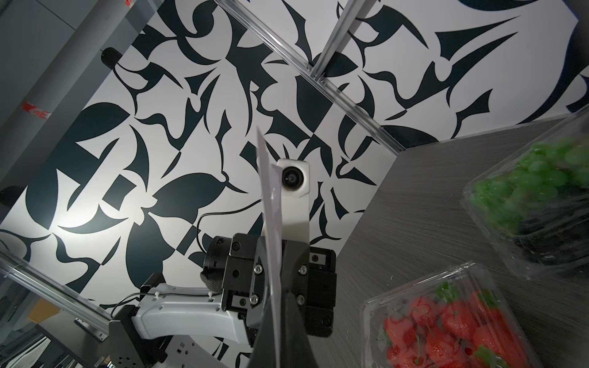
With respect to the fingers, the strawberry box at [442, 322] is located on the right.
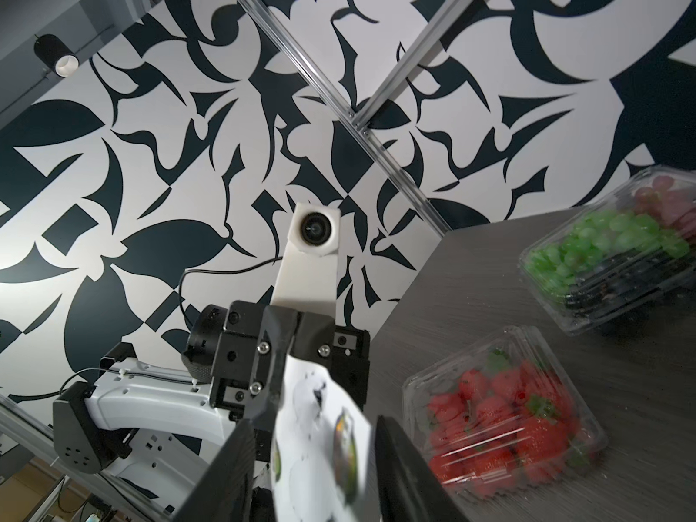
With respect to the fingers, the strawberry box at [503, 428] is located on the right.
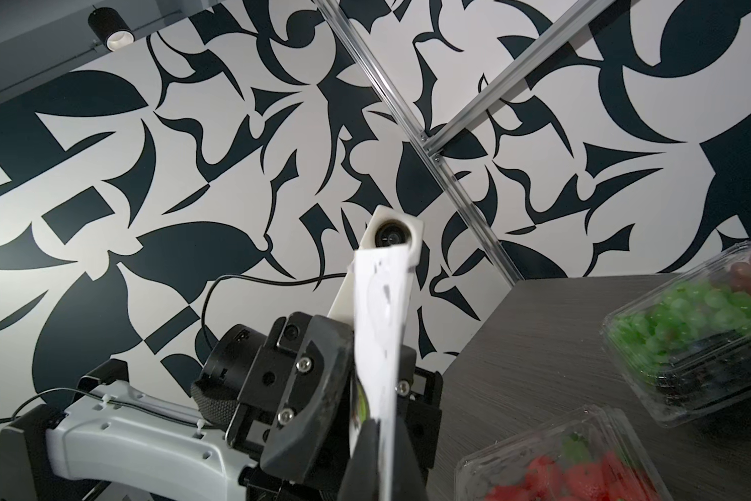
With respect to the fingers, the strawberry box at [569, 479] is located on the right.
